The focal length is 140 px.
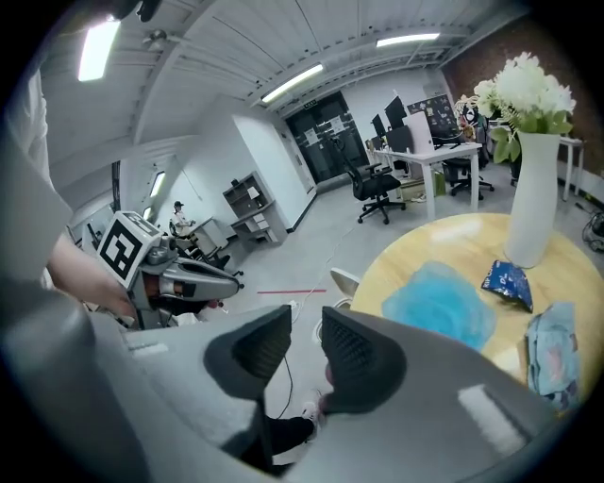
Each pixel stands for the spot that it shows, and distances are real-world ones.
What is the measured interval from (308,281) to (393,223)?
4.021 ft

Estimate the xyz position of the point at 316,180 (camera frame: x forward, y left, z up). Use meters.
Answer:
(4.594, -0.360, 1.906)

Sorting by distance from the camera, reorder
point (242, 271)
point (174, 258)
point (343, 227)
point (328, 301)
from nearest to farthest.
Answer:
point (174, 258)
point (328, 301)
point (343, 227)
point (242, 271)

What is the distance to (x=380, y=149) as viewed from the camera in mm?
2011

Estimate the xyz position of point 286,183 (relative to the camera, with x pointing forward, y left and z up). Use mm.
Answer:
(2906, 414, 1145)

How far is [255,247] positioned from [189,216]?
2361mm

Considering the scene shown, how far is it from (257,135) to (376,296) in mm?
3157

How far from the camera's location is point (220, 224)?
3.124 m

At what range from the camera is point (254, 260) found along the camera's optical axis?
2.403 metres

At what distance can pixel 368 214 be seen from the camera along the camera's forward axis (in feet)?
6.627

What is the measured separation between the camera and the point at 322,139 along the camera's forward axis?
3.861m

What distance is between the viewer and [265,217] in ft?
7.411

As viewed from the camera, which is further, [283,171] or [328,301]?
[283,171]

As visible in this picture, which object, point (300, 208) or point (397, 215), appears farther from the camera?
point (300, 208)

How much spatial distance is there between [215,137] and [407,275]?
3.227 metres

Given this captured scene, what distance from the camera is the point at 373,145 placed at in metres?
2.451

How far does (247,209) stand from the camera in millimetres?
2652
